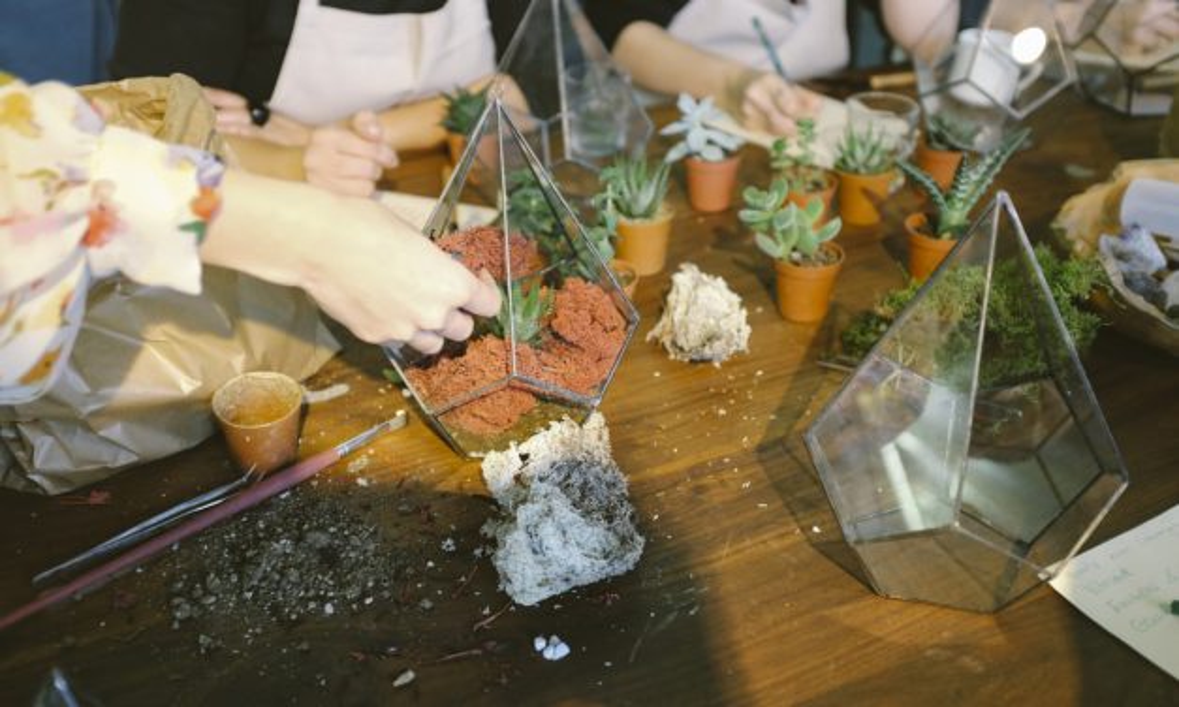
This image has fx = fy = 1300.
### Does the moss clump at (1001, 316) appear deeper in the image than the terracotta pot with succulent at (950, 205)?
no

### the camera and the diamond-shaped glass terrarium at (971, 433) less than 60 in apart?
yes

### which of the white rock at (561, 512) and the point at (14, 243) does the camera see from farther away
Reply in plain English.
Ranking the white rock at (561, 512) and the point at (14, 243) by depth, the farther comes out as the white rock at (561, 512).

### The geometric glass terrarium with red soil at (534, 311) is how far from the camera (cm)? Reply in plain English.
Relative to the camera, the geometric glass terrarium with red soil at (534, 311) sits at a depth of 77.4 cm.

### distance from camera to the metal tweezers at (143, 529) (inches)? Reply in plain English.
From where the picture was taken, the metal tweezers at (143, 529) is about 28.8 in away.

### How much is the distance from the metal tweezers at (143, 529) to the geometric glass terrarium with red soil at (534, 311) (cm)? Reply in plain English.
The real-world distance between the metal tweezers at (143, 529) and the geometric glass terrarium with red soil at (534, 311) is approximately 25.5 cm.

